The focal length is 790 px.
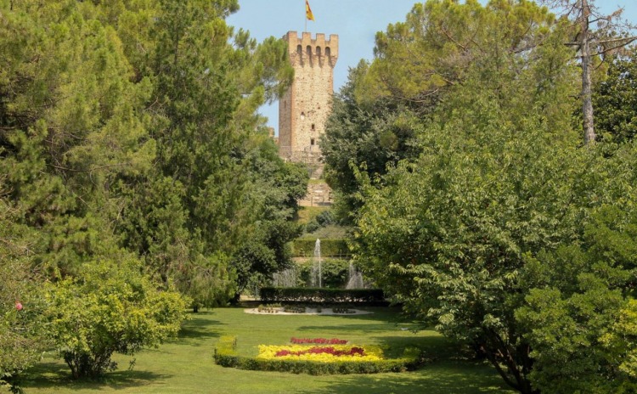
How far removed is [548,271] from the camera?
1061 cm

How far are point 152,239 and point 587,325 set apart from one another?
1300cm

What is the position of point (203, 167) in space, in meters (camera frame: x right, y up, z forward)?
(-3.15, 0.80, 21.55)

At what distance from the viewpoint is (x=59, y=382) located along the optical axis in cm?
1401

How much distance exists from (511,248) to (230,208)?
1199 centimetres

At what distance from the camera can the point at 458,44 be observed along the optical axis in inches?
1104

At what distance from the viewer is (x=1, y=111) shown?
48.1 feet

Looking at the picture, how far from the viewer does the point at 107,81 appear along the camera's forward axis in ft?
52.3

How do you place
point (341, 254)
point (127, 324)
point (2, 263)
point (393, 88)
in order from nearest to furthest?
point (2, 263)
point (127, 324)
point (393, 88)
point (341, 254)

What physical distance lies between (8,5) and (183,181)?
7854 mm

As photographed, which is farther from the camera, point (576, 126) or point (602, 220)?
point (576, 126)

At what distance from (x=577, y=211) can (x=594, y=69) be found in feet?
47.0

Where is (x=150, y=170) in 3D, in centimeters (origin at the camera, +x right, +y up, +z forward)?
(-432, 69, 2031)

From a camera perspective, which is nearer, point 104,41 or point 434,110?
point 104,41

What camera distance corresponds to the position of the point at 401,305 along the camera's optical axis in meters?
35.5

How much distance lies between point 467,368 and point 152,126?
10.1 m

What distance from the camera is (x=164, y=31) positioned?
70.1 feet

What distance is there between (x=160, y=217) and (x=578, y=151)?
1117 cm

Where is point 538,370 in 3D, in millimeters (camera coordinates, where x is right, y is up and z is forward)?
(3041, -2406, 10914)

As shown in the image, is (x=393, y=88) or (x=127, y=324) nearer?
(x=127, y=324)

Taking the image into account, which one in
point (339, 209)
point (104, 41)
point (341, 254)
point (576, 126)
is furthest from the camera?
point (341, 254)

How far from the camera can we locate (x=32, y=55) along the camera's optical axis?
14.4 m

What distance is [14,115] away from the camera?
14.8m
